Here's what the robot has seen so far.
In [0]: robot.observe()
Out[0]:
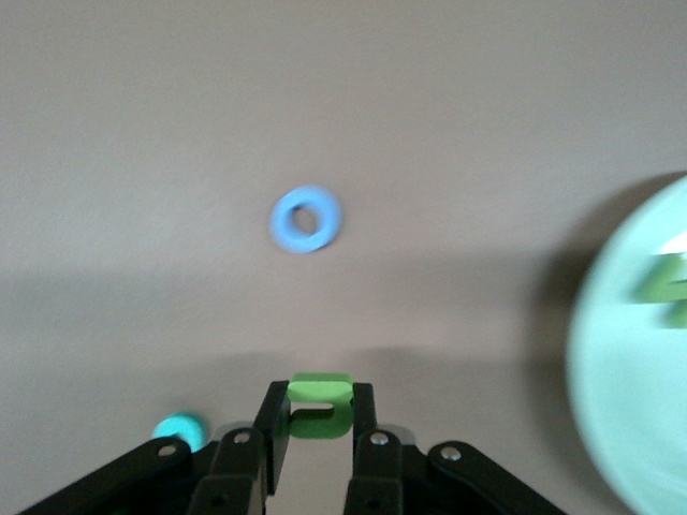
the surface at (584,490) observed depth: 21.5 cm.
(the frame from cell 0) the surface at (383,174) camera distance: 21.0 cm.
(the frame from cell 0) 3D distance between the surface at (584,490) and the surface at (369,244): 17.1 cm.
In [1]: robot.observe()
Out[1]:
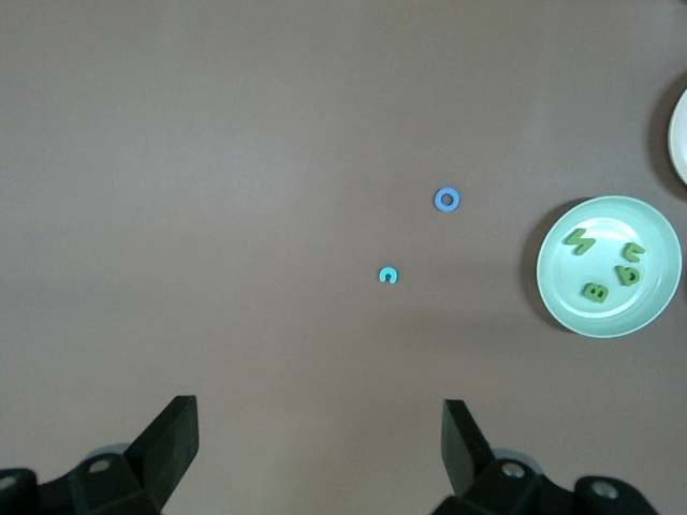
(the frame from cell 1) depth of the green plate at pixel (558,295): 59.4 cm.
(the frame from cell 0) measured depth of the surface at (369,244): 21.1 cm.
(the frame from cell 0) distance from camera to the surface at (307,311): 21.4 cm.
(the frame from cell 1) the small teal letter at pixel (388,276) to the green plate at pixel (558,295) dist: 24.6 cm.
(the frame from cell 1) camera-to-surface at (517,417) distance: 62.6 cm.
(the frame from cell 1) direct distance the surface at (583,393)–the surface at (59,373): 79.8 cm.
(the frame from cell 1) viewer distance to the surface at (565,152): 57.9 cm.
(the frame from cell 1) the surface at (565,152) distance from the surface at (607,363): 31.6 cm.
